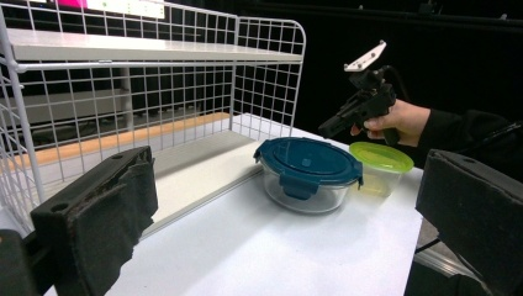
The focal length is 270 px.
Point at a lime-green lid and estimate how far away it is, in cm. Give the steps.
Location: (381, 167)
Edges: (350, 150), (412, 164)
Span in pixels = √((412 − 350)² + (164 − 150)²) = 64 px
Physical span ≈ 9.8 cm
Depth = focal length × physical span ÷ span in pixels = 270 × 9.8 ÷ 64 = 41.3 cm
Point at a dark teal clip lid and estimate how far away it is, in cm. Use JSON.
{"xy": [307, 172], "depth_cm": 34.9}
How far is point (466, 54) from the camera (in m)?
0.973
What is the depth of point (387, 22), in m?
1.099
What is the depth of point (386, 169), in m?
0.408
